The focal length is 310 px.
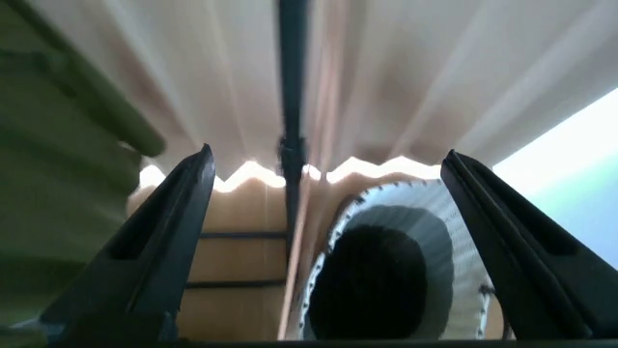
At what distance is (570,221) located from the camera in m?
0.774

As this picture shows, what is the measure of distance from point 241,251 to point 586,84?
952 mm

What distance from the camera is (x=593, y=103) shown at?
708mm

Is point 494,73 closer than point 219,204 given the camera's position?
Yes

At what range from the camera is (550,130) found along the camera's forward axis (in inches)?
32.17

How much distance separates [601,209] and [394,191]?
18.64 inches

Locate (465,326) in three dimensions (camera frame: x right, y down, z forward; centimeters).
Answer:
(31.7, 30.7, 63.1)

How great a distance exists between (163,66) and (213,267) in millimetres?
636

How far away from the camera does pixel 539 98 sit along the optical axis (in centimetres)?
72.2

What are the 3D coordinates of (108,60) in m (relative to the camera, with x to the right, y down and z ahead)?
(-0.309, -0.175, 0.483)

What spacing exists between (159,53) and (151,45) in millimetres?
19

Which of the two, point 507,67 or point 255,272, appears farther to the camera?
point 255,272

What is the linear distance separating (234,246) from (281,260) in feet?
0.501

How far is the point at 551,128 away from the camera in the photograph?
0.807 meters

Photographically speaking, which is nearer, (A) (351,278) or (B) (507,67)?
(B) (507,67)

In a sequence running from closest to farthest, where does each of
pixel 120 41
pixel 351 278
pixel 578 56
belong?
pixel 120 41
pixel 578 56
pixel 351 278

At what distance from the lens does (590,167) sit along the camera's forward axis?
0.728m

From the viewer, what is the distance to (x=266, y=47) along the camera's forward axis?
19.98 inches

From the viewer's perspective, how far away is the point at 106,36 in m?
0.439

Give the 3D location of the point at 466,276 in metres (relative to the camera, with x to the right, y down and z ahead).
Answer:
(0.335, 0.218, 0.665)

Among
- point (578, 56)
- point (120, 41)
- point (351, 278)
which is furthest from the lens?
point (351, 278)

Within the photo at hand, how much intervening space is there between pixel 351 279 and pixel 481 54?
2.154 feet

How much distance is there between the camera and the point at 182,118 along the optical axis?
666 millimetres
